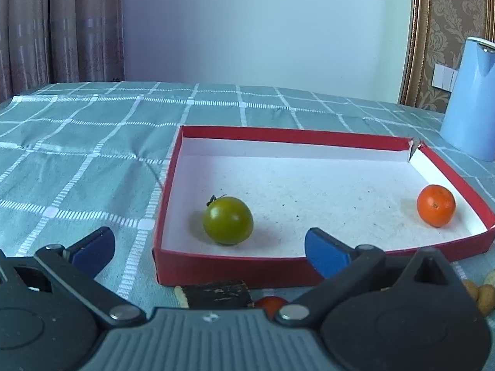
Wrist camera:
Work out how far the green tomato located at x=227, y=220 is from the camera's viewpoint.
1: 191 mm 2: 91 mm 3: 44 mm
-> 1: 191 mm
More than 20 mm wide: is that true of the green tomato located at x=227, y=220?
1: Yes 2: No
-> 1: Yes
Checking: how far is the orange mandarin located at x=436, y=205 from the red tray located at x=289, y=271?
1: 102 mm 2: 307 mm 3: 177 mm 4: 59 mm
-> 3: 177 mm
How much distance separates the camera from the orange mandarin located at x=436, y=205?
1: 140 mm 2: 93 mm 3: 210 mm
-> 3: 210 mm
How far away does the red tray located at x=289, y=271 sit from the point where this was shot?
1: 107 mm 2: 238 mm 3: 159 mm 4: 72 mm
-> 3: 159 mm
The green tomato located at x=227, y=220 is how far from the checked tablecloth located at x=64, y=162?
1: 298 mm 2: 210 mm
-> 2: 210 mm
